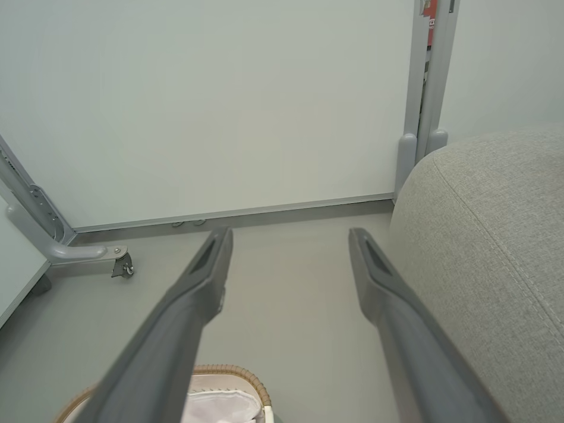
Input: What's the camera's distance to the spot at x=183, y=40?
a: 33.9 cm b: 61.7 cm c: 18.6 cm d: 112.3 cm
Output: b
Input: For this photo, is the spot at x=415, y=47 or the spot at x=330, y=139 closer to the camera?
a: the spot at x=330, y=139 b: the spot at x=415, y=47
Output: b
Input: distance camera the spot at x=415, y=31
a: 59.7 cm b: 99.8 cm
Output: a
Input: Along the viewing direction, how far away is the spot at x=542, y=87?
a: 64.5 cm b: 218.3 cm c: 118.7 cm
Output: a
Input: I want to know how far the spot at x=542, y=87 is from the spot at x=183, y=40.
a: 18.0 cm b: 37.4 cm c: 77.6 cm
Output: c
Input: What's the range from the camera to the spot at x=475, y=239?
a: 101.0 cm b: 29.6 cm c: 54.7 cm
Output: b
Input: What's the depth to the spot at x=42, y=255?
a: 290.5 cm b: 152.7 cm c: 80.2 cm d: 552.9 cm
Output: c
